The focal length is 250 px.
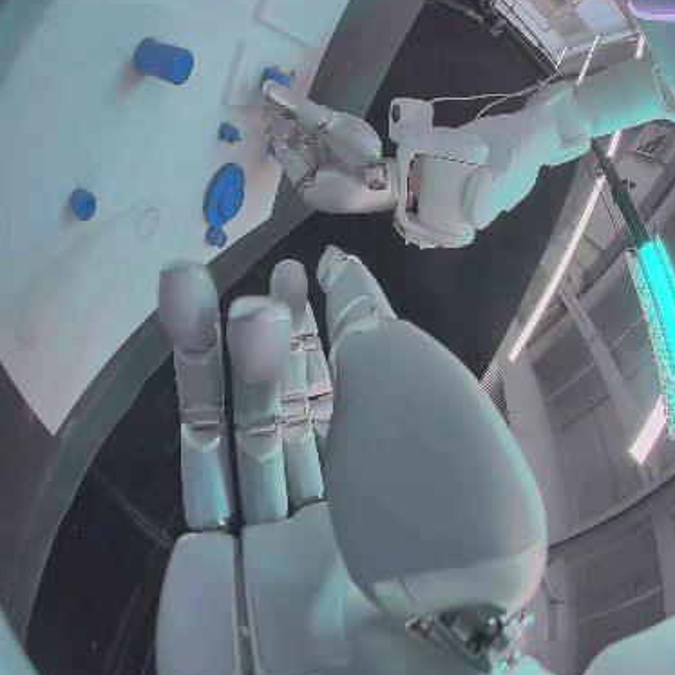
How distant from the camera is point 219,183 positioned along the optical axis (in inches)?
8.86

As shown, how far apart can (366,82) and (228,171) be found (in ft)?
1.42

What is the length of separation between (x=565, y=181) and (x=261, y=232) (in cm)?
153.9

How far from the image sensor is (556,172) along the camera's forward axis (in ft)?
2.81

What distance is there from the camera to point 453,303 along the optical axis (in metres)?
1.16

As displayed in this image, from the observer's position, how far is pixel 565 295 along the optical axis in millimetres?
1868

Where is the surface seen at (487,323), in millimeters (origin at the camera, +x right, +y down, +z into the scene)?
(812, -70, 1166)

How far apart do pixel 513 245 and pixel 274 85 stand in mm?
1280

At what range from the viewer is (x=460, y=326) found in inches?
47.25

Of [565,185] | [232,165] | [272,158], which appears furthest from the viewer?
[565,185]

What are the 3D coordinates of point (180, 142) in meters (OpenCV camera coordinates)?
(-0.132, -0.128, 0.156)

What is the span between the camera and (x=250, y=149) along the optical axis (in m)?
0.26

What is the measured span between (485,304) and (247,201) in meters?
1.22

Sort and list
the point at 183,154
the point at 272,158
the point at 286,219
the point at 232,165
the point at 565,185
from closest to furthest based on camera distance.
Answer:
the point at 183,154, the point at 232,165, the point at 272,158, the point at 286,219, the point at 565,185

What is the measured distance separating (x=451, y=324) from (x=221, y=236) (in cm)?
120.0

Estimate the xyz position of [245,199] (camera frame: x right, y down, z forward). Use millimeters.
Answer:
(-130, -152, 311)

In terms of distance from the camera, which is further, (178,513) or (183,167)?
(178,513)

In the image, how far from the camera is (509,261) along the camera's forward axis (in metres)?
1.04

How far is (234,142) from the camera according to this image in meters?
0.20

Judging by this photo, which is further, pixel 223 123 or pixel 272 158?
pixel 272 158

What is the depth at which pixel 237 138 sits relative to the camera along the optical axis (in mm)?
200

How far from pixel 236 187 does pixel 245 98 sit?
0.257 feet

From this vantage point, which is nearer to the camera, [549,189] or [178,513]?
[178,513]
